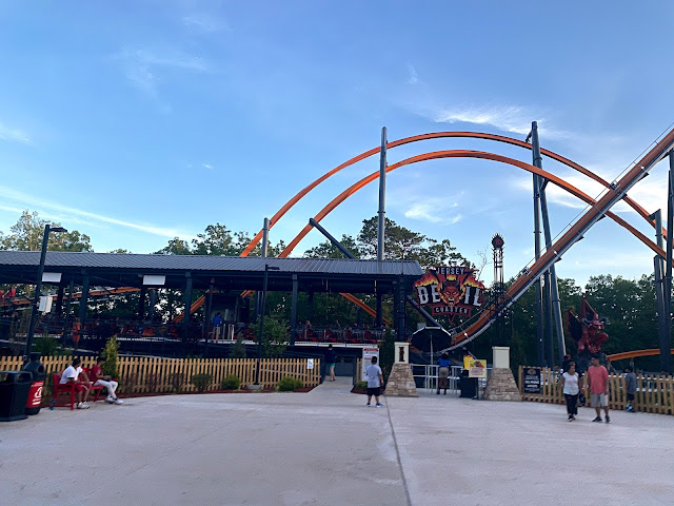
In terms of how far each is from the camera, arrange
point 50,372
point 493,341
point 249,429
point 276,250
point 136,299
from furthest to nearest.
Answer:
point 276,250
point 136,299
point 493,341
point 50,372
point 249,429

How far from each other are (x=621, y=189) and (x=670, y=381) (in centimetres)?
1704

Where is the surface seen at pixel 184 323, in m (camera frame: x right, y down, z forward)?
(-7.75, 3.57, 25.11)

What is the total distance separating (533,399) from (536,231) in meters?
16.8

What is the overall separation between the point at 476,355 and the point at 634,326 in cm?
1659

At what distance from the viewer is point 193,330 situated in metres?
26.4

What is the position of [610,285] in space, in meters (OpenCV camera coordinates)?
(27.96, 3.29, 50.41)

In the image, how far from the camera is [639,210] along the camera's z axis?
36.3m

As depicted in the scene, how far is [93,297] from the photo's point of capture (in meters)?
39.0

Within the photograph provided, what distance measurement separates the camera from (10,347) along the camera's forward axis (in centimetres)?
2305

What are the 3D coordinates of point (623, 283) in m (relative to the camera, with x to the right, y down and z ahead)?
(28.03, 2.93, 48.12)

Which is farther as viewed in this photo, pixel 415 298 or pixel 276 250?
pixel 276 250

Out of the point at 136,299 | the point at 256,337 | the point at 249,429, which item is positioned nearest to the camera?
the point at 249,429

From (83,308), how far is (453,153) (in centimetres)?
2833

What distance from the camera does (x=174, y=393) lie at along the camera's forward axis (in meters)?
16.0

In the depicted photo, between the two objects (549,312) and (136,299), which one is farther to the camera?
(136,299)

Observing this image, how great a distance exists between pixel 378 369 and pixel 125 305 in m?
37.8

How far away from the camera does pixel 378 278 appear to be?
26.2 metres

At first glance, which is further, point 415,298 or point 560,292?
point 560,292

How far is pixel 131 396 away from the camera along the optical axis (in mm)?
14367

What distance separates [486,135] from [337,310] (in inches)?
732

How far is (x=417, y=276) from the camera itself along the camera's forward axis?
25.5m

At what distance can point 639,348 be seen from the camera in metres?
42.0
